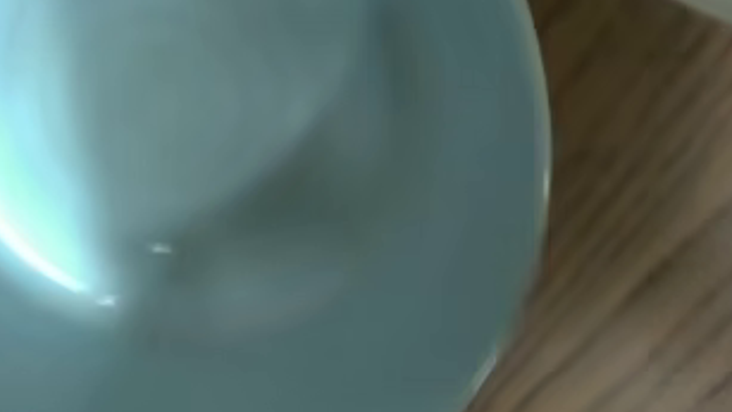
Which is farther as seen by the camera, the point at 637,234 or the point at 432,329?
the point at 637,234

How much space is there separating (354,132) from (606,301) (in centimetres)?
5.9

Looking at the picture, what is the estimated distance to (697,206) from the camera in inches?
5.71

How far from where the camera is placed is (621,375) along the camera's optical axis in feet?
0.519

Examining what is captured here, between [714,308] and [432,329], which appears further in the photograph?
[714,308]

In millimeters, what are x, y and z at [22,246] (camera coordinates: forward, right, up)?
(149, -67, -8)

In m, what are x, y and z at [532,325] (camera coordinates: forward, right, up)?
(0.154, 0.033, -0.023)

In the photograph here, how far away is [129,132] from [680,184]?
10.2 centimetres

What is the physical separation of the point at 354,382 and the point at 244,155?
0.150 feet

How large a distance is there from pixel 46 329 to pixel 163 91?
0.169 feet

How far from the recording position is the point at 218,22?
13.4cm

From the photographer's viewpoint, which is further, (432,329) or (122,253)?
(122,253)

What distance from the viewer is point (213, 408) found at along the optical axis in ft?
0.454

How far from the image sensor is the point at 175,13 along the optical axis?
0.134m

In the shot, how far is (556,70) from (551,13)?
0.033 feet

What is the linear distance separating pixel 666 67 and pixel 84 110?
10.4 cm

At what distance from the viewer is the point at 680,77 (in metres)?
0.137

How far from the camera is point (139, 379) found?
14.4 centimetres

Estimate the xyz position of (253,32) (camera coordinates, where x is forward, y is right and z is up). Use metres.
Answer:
(0.135, -0.020, 0.031)

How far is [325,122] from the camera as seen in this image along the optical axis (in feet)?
0.461

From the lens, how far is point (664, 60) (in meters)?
0.136
